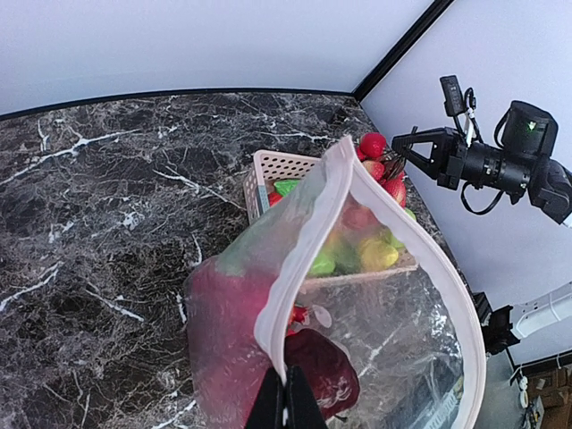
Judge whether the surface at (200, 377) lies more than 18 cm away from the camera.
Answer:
Yes.
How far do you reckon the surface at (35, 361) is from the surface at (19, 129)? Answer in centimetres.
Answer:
35.9
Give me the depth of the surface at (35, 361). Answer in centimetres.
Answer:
25.6
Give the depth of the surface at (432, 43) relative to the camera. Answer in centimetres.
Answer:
69.8
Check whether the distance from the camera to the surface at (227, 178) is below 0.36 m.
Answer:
No.
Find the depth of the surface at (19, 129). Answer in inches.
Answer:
14.3
